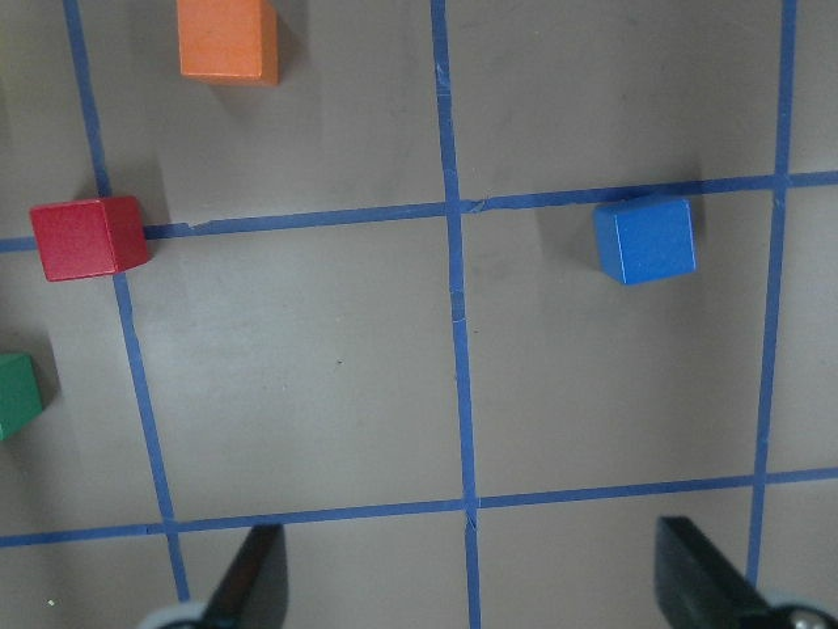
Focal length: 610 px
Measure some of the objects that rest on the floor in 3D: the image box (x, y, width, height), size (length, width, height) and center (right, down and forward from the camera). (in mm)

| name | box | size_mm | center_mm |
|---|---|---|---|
| red cube | [30, 197, 119, 85] | [53, 48, 50] | [-217, -53, 412] |
| blue cube | [593, 197, 104, 87] | [54, 52, 53] | [149, -54, 416] |

